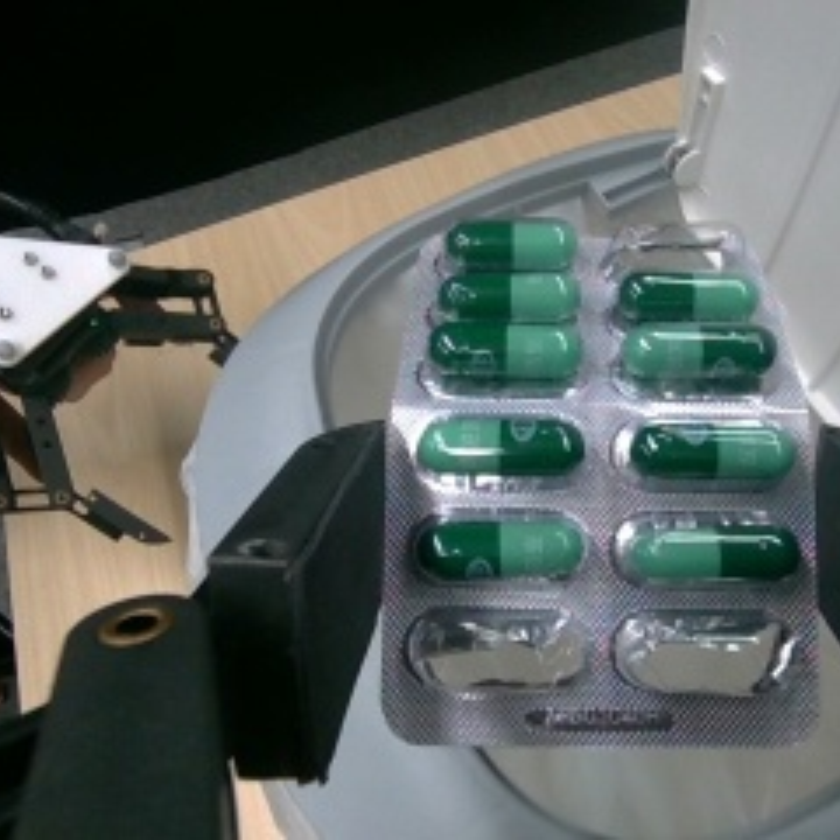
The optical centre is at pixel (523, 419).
Q: Where in 3D space is the blister pack, relative to the camera? Use the camera axes x right, y down, z forward and give the answer in inches.
A: 0.3, 0.8, 3.3
